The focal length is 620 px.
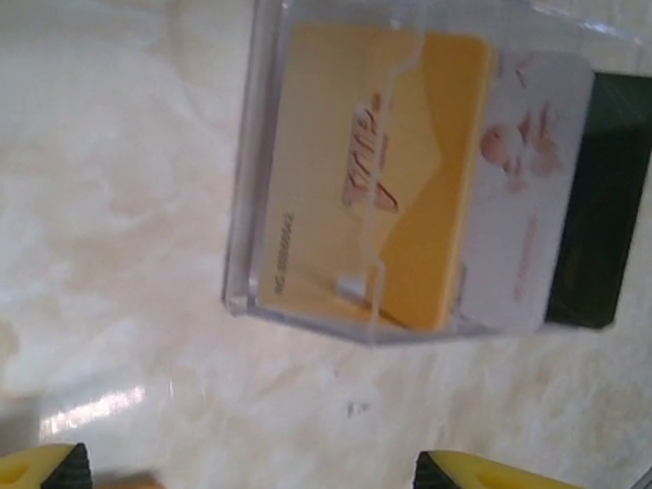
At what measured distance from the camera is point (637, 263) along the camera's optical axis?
0.458 metres

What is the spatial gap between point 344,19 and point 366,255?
7.6cm

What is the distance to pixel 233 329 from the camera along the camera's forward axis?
0.201 meters

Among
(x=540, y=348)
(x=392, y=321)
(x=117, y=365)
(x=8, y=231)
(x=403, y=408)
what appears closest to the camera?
(x=8, y=231)

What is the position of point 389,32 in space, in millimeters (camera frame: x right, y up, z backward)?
(17, 58, -174)

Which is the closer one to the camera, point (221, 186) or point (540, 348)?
point (221, 186)

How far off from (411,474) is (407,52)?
20.6cm

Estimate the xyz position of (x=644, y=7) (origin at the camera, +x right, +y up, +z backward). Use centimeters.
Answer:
(18.1, 13.6, -37.8)

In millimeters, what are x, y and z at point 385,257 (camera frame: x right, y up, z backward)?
(17, -4, -189)

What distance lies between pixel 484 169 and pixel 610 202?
54mm

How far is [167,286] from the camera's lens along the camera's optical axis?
0.178 meters

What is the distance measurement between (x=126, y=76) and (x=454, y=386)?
22.3 cm

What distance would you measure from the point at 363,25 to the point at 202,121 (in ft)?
0.191

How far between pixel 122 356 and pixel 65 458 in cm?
9.5

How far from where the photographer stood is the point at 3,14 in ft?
0.433

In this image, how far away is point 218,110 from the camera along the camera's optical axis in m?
0.180

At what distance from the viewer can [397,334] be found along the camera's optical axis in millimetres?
191

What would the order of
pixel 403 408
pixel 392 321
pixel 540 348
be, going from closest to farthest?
pixel 392 321 < pixel 403 408 < pixel 540 348

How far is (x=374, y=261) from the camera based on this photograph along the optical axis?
18.9 cm

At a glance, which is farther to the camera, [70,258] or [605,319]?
[605,319]

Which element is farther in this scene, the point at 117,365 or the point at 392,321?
the point at 392,321

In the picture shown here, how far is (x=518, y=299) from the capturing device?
20.6 cm

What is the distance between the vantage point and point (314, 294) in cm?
19.5
